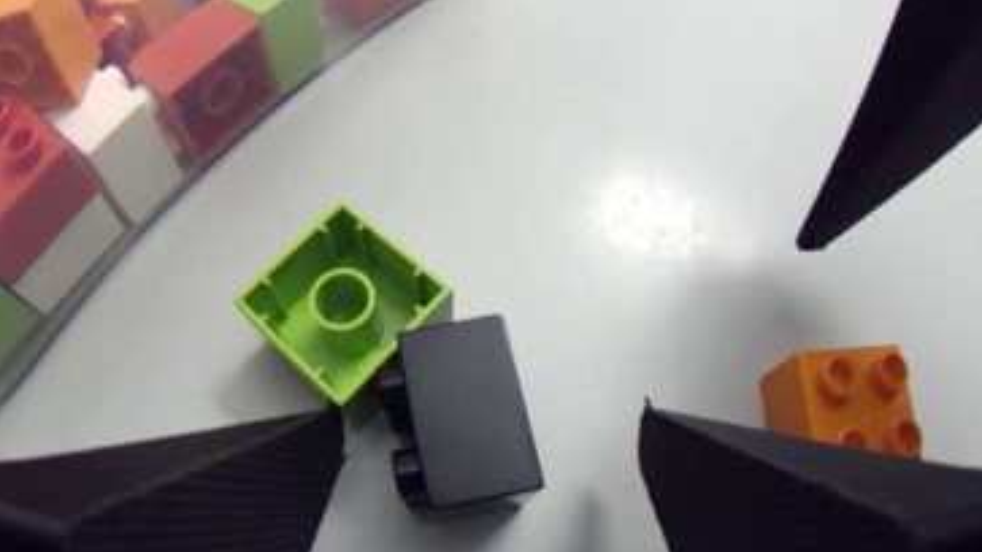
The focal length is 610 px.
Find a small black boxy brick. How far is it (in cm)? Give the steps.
Position in the image: (461, 412)
Opposite edges: (433, 324), (475, 506)
Span in pixels = √((475 - 433)² + (506 - 324)²) = 187 px
Real span ≈ 3.1 cm
Depth = focal length × real span / span in pixels = 610 × 3.1 / 187 = 10.1 cm
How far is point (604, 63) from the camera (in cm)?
18.2
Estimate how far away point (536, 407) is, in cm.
13.1
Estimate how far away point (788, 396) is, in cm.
12.2
